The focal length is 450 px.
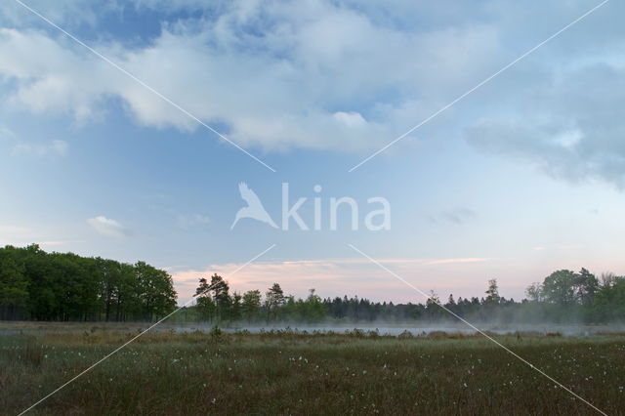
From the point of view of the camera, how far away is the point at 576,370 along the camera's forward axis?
40.2ft

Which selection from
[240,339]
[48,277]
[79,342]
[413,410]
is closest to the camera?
[413,410]

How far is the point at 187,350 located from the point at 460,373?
9.36 meters

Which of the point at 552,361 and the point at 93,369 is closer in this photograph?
the point at 93,369

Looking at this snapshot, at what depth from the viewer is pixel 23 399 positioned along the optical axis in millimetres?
8586

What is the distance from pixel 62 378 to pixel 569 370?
12653 mm

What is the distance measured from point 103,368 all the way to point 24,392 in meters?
1.86

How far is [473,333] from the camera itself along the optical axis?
45.4 metres

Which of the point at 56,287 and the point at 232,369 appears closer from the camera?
the point at 232,369

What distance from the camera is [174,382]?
31.4 ft

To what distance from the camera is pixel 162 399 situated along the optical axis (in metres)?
8.55

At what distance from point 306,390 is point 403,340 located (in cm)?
1993

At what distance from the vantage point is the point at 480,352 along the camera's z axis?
17.0 metres

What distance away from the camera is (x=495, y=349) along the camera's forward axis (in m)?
18.5

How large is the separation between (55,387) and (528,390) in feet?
32.6

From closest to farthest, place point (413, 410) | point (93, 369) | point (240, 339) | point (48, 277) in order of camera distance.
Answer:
point (413, 410) → point (93, 369) → point (240, 339) → point (48, 277)

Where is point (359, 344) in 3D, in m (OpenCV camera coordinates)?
(2.30, 6.62, 21.73)

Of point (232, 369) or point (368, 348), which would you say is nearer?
point (232, 369)

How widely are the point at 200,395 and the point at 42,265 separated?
82.7 m

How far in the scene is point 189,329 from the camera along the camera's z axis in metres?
42.9

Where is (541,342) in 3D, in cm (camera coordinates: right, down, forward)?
(1272, 746, 2484)

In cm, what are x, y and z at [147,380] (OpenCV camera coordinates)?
(-351, 367, 954)

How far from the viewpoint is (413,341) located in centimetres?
2597
